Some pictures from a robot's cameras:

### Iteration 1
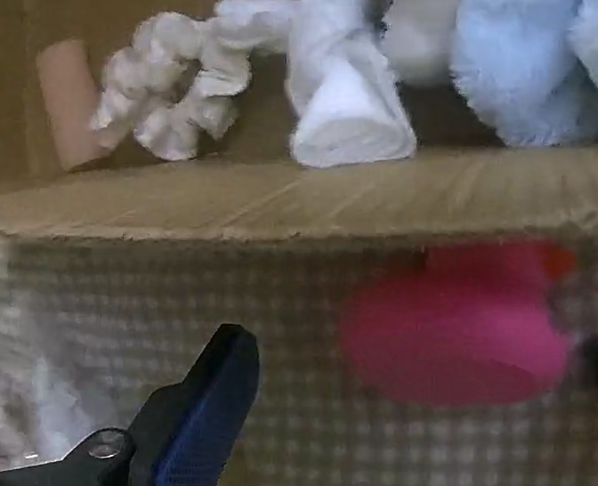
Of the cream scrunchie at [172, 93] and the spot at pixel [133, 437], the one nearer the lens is the spot at pixel [133, 437].

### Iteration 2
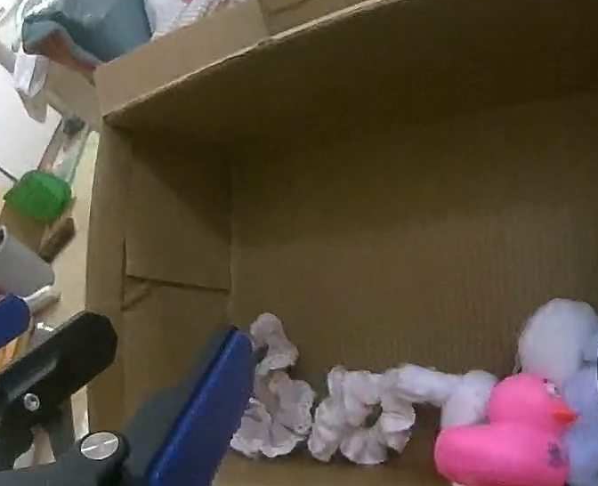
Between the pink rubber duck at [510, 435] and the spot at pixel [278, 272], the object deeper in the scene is the spot at pixel [278, 272].
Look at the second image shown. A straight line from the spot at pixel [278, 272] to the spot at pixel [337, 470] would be 12 cm long.

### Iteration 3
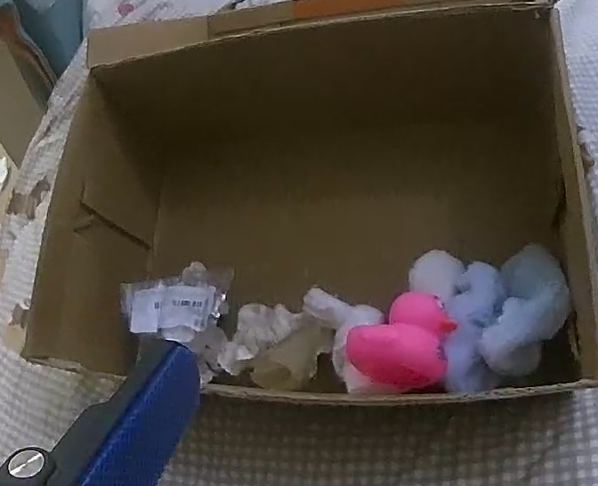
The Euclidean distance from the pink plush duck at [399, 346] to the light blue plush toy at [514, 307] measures 6 cm.
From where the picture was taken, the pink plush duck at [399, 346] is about 24 cm away.
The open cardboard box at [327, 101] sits 34 cm from the camera.
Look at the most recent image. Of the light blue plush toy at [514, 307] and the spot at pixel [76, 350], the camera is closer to the light blue plush toy at [514, 307].
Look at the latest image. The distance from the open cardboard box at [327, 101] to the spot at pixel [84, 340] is 21 cm.
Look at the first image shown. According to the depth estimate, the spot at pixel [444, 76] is 12 cm from the camera.
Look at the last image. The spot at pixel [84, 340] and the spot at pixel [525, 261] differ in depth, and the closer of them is the spot at pixel [525, 261].
